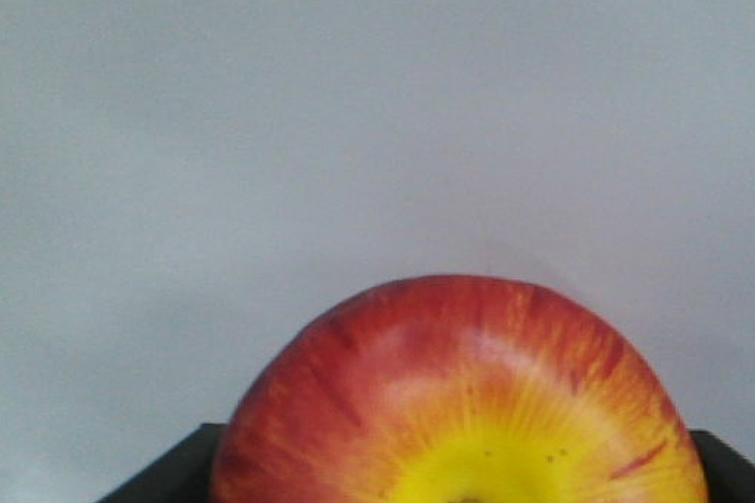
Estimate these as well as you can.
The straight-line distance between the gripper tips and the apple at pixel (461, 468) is 2.9 centimetres.
